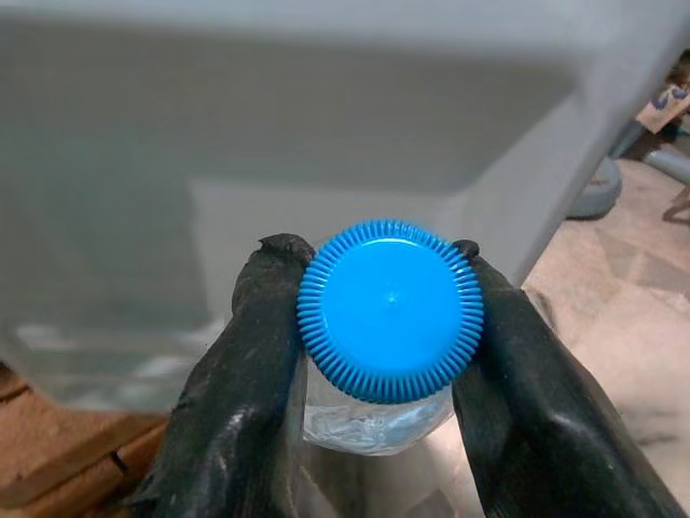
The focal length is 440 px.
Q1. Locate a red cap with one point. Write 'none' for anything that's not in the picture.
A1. none

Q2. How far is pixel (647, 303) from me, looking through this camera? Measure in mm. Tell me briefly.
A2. About 919 mm from the camera.

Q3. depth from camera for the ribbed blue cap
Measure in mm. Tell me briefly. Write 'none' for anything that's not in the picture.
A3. Estimated at 73 mm.

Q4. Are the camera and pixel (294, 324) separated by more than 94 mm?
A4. No.

